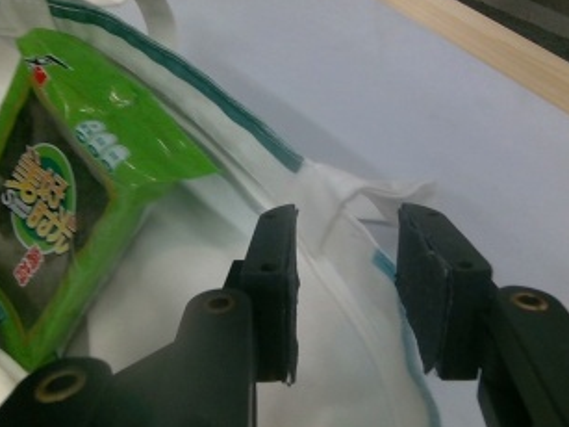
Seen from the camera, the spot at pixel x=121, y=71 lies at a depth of 19.9cm.
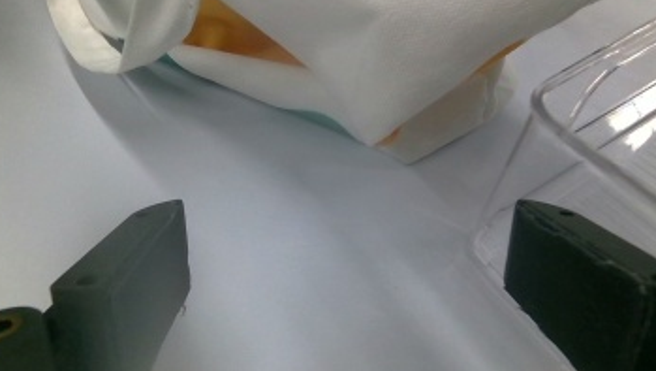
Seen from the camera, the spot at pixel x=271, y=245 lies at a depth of 17.3cm.
